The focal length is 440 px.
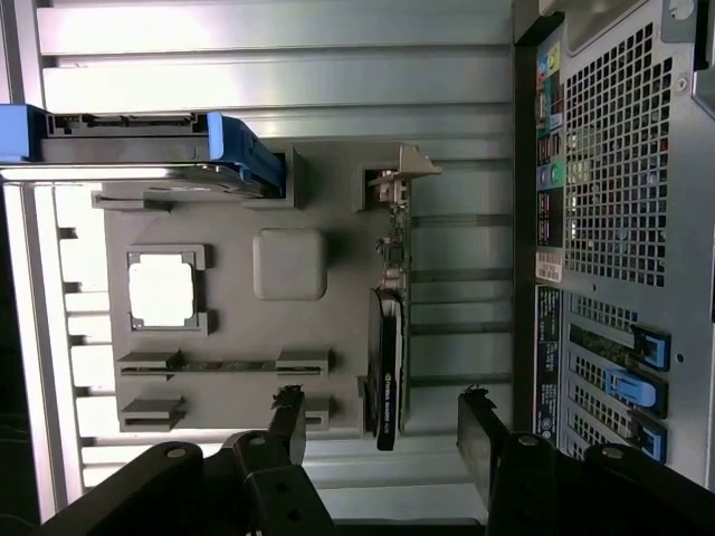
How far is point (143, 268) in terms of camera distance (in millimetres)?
299

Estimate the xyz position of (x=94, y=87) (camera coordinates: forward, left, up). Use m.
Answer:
(0.310, 0.187, 0.133)

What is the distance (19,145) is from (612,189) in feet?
0.83

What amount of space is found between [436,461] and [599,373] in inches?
5.50

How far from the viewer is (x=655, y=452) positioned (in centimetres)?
18.3

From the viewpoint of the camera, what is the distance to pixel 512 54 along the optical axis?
0.29 meters

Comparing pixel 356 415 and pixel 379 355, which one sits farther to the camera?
pixel 356 415

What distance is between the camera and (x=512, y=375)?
1.074 ft

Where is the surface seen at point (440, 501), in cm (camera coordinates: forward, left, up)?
(34.1, -6.6, -17.9)

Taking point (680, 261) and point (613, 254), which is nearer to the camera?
point (680, 261)

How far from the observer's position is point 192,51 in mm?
307

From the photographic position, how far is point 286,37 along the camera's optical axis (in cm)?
30.5

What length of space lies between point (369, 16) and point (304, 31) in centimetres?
4.6

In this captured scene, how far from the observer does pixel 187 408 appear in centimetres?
32.5

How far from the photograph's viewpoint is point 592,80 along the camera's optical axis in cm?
23.0

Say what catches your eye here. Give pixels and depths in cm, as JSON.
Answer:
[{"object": "gpu", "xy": [388, 335], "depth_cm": 24.4}, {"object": "blue caddy", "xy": [145, 141], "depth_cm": 16.1}]

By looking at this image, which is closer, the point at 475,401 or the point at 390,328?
the point at 475,401

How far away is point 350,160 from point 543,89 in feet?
0.44
